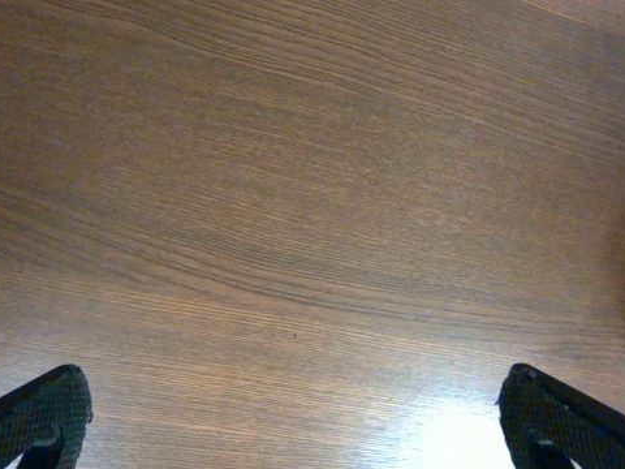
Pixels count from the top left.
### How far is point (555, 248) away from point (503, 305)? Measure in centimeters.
6.7 centimeters

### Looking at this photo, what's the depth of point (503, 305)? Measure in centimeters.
35.5 centimeters

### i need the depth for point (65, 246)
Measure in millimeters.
285 millimeters

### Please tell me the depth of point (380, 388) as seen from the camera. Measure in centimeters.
33.9 centimeters

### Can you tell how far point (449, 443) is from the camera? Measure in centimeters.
35.5 centimeters

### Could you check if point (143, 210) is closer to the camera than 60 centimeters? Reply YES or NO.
YES

